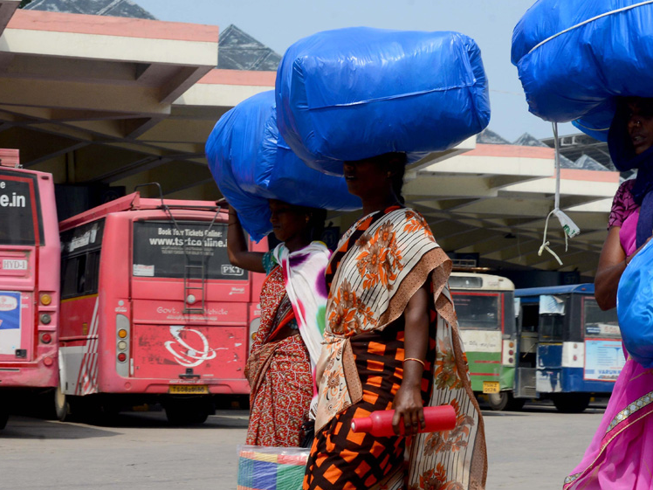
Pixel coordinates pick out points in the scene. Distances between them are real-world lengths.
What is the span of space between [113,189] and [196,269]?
1071 cm

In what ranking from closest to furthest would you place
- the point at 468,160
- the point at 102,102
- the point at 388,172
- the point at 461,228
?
the point at 388,172 → the point at 102,102 → the point at 468,160 → the point at 461,228

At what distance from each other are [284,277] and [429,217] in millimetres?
30252

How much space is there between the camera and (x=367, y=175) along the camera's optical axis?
4.05m

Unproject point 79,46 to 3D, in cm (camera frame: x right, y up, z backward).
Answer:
(-385, 308, -1930)

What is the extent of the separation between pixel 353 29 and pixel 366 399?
48.4 inches

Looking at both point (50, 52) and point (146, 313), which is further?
point (50, 52)

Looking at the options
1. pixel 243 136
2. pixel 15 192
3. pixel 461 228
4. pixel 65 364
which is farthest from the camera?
pixel 461 228

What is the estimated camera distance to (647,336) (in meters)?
2.83

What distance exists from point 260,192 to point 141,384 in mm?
11005

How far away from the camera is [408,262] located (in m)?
3.86

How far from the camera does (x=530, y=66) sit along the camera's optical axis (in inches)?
132

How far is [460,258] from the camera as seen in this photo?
27.2 meters

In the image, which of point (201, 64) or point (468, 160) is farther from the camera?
point (468, 160)

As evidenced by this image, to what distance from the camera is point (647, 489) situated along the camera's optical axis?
9.84 feet

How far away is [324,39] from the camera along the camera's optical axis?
406 centimetres

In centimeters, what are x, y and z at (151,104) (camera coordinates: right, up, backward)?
(-306, 246, -2162)

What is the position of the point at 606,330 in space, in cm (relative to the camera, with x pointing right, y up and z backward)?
(577, -176, -2504)

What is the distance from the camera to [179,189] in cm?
2842

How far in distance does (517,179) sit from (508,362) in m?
6.27

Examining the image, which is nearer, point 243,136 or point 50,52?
point 243,136

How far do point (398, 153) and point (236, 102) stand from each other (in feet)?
61.4

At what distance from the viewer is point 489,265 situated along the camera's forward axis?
156 feet
